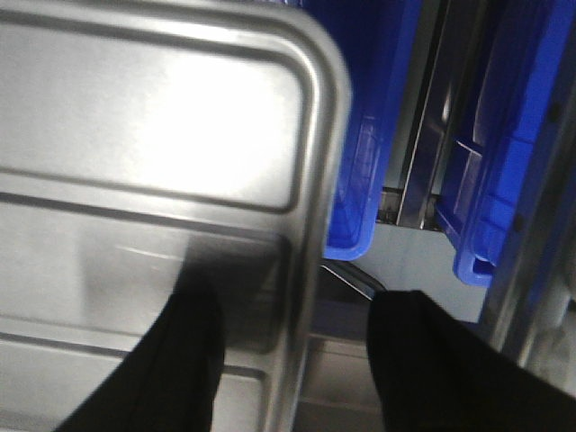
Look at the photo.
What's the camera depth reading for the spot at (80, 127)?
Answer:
0.098 meters
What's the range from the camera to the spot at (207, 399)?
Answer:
0.087 meters
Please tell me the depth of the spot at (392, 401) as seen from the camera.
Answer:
0.082 meters
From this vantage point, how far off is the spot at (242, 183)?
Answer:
0.100 meters
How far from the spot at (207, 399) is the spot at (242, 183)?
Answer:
0.045 meters
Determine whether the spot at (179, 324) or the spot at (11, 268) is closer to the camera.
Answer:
the spot at (179, 324)
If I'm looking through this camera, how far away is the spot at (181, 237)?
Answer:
0.107 meters
